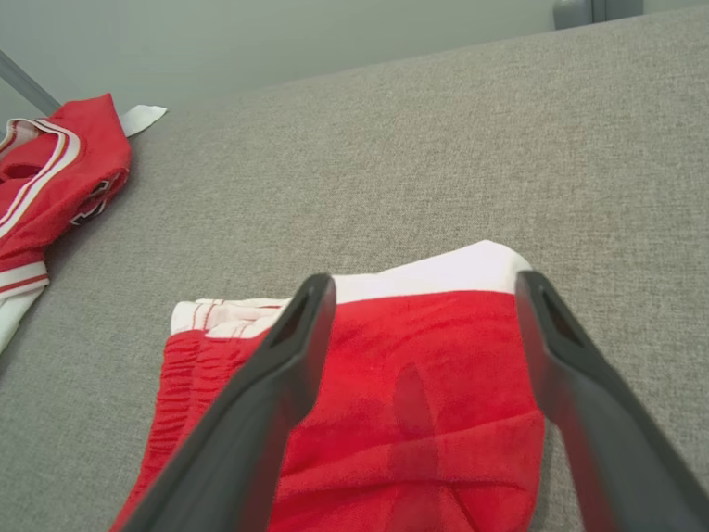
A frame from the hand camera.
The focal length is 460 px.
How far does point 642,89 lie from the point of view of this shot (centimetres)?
20.1 cm.

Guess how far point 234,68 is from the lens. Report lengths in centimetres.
67.7 cm.

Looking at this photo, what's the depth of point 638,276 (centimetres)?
15.2 cm.

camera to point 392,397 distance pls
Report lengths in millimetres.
156 mm.

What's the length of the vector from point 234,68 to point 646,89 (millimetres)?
606 mm.

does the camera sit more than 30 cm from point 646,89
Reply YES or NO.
NO.

